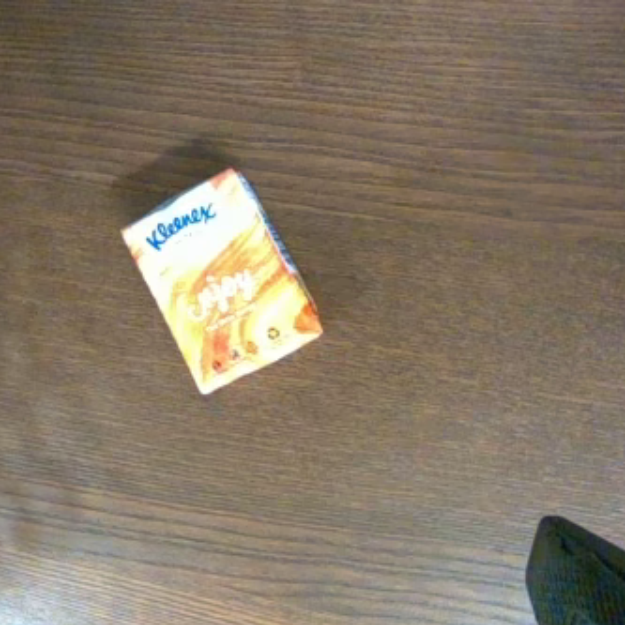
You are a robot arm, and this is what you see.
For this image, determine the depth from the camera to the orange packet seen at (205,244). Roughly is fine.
Around 24 cm.
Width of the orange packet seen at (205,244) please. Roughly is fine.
Approximately 5 cm.
